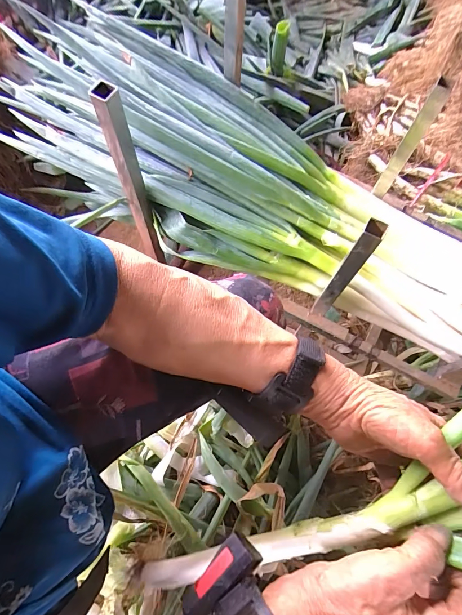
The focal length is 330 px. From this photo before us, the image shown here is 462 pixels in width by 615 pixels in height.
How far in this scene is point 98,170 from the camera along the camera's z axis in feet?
1.893

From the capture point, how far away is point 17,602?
0.746 ft

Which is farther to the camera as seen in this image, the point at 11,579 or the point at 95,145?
the point at 95,145

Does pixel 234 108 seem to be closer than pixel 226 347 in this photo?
No

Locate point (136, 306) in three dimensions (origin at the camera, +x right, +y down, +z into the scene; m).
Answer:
(-0.070, 0.002, 0.247)

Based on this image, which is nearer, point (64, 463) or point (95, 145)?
point (64, 463)

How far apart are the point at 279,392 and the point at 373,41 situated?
4.199 feet

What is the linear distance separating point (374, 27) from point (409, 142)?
0.789 m

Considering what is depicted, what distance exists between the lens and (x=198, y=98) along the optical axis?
0.613 m

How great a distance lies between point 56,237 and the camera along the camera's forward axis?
0.740ft

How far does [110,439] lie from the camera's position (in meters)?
0.339

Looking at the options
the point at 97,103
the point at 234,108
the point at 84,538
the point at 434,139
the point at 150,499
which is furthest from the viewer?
the point at 434,139

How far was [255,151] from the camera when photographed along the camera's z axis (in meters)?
0.589

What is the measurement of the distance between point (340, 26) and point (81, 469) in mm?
1375

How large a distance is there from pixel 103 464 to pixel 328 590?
0.258 metres

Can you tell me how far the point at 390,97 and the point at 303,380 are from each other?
961mm

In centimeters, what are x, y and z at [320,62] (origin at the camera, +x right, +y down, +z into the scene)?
(25.3, -68.2, 103.1)

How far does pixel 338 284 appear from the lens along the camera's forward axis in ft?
1.662

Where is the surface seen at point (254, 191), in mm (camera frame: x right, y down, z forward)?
(37, -176, 544)

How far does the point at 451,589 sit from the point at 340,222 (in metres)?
0.483

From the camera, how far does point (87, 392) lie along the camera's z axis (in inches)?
12.41

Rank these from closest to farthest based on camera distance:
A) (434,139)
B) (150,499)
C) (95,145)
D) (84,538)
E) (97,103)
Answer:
(84,538) < (97,103) < (150,499) < (95,145) < (434,139)

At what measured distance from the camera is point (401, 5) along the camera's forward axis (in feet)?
3.713
